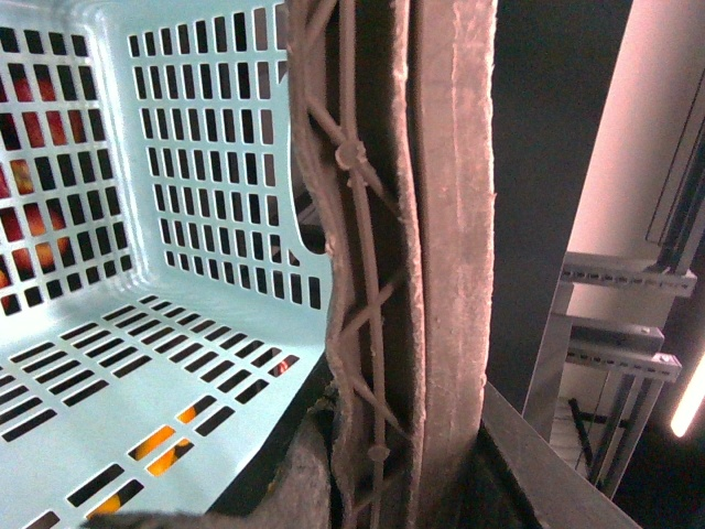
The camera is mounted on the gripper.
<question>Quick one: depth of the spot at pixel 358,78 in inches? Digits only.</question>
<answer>2.8</answer>
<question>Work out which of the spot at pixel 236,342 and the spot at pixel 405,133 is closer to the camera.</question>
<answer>spot at pixel 405,133</answer>
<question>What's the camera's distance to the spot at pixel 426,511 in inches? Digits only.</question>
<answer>3.0</answer>
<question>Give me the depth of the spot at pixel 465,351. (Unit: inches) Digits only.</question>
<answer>2.9</answer>
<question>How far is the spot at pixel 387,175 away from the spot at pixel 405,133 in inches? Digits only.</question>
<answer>0.3</answer>
